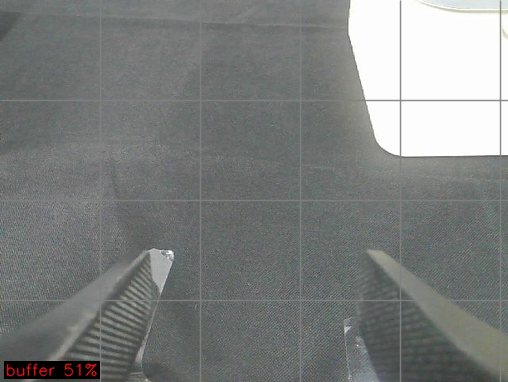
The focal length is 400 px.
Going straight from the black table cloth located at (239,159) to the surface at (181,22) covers 0.323 meters.
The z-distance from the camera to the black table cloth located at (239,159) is 0.470 meters.
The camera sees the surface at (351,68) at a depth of 0.575 meters.
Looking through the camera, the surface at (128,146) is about 0.490 meters away.
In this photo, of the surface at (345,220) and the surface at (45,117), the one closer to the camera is the surface at (345,220).
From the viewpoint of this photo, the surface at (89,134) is 0.505 meters away.
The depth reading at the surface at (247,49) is 0.612 meters.
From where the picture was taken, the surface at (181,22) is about 0.665 meters away.
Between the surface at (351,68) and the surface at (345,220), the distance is 0.264 meters.
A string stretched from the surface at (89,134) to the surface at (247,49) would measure 0.265 meters.
